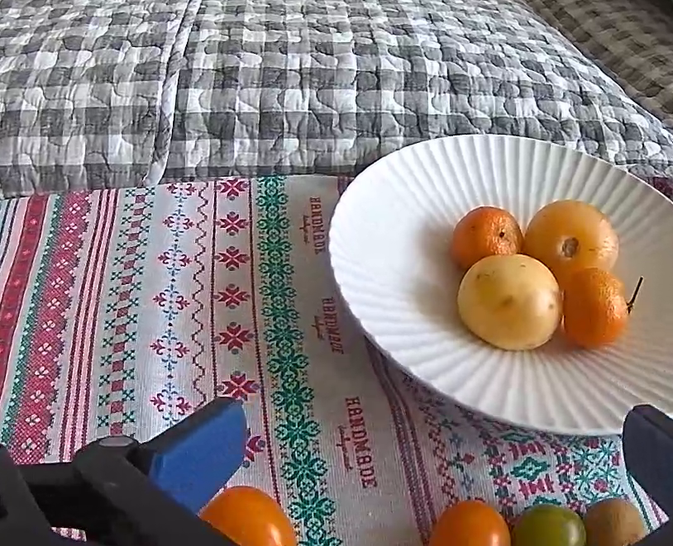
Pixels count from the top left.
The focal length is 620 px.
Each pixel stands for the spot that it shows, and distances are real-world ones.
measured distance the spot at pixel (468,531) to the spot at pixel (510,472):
0.044 metres.
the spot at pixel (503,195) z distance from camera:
0.358 metres.
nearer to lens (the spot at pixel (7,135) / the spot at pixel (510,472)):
The spot at pixel (510,472).
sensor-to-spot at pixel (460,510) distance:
0.217 metres.
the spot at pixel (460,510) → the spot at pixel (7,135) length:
0.332 metres.
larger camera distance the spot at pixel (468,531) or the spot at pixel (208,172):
The spot at pixel (208,172).
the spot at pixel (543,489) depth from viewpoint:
0.240 metres.
